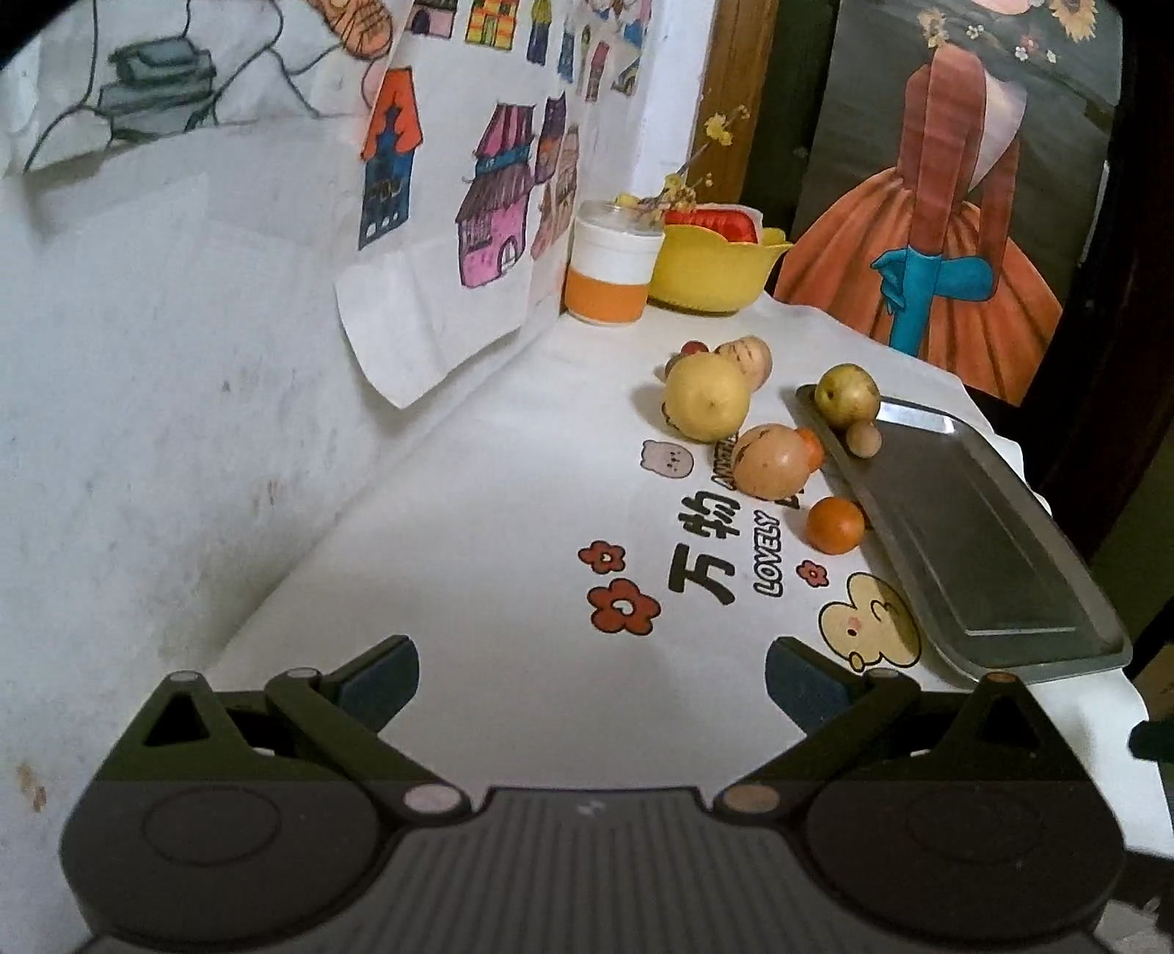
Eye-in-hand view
Is the big yellow fruit located at (706,395) more than 4 centimeters in width? True or false? Answer: True.
Between the white cloth located at (458,555) and the big yellow fruit located at (706,395), which is at greater depth? Answer in a sentence. Answer: I'd go with the big yellow fruit.
